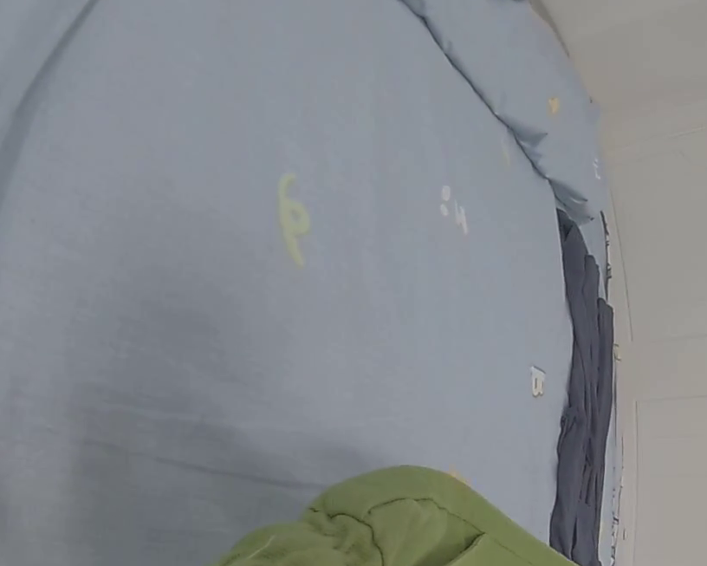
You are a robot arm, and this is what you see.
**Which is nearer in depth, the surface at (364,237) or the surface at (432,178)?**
The surface at (364,237)

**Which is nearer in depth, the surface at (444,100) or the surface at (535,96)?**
The surface at (444,100)

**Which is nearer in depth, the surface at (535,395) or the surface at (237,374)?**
The surface at (237,374)

